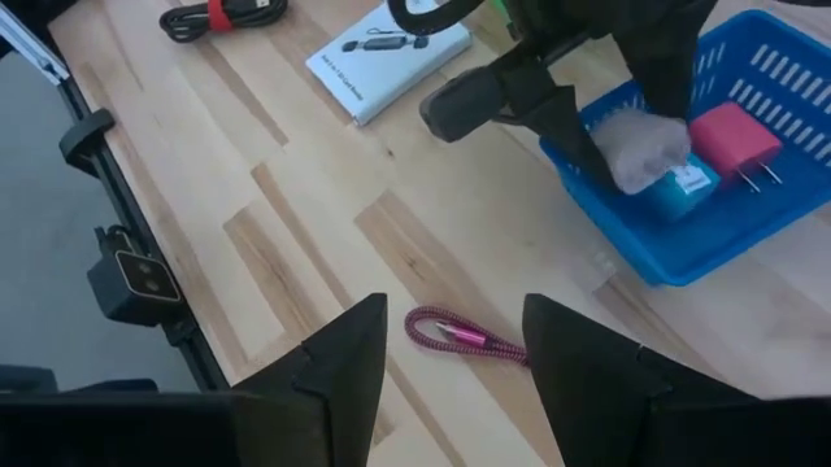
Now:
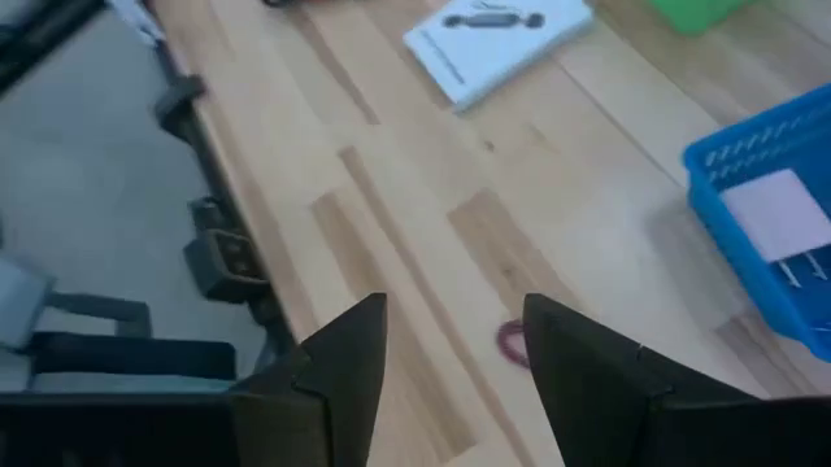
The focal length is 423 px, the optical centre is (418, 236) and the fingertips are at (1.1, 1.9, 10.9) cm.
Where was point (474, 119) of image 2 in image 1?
[374, 131]
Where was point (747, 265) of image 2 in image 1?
[614, 230]
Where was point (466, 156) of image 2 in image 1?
[369, 164]
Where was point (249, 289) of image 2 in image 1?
[163, 309]
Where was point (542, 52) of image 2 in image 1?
[430, 68]
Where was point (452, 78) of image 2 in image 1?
[351, 95]
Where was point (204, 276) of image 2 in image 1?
[109, 298]
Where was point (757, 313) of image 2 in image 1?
[627, 272]
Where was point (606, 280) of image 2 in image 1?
[499, 260]
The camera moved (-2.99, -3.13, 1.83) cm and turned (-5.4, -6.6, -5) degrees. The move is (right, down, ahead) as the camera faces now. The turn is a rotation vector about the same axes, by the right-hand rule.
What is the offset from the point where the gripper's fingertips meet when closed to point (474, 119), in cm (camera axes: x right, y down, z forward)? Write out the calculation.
Match in image 1: (374, 131)
Lens distortion: small
With the camera's turn undone = (374, 131) rotated by (5.4, 6.6, 5) degrees = (434, 87)
Shift in x = 434 - 474 = -40 px
Pixels from centre = 434 - 418 = 16 px
Depth = (focal length × move right - pixels from centre × move ahead) / shift = (423 × (-2.99) - 16 × 1.83) / (-40) = (-1264.77 - 29.28) / (-40) = -1294.05 / (-40) = 32.4 cm
Right of the camera = (x - centre x) × depth / focal length = (474 - 418) × 32.4 / 423 = 4.3 cm
Down from the camera = (y - centre y) × depth / focal length = (119 - 236) × 32.4 / 423 = -9.0 cm
Offset = (right, down, depth) - fingertips = (4.3, -9.0, 32.4) - (1.1, 1.9, 10.9) = (3.2, -10.9, 21.5) cm
Is that point where the fingertips would close? no
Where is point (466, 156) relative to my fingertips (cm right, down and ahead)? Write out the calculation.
Match in image 1: (369, 164)
Lens distortion: small
With the camera's turn undone = (369, 164) rotated by (5.4, 6.6, 5) degrees = (426, 121)
Shift in x = 426 - 466 = -40 px
Pixels from centre = 426 - 418 = 8 px
Depth = (focal length × move right - pixels from centre × move ahead) / shift = (423 × (-2.99) - 8 × 1.83) / (-40) = (-1264.77 - 14.64) / (-40) = -1279.41 / (-40) = 32.0 cm
Right of the camera = (x - centre x) × depth / focal length = (466 - 418) × 32.0 / 423 = 3.6 cm
Down from the camera = (y - centre y) × depth / focal length = (156 - 236) × 32.0 / 423 = -6.1 cm
Offset = (right, down, depth) - fingertips = (3.6, -6.1, 32.0) - (1.1, 1.9, 10.9) = (2.5, -8.0, 21.1) cm
Is that point where the fingertips would close? no
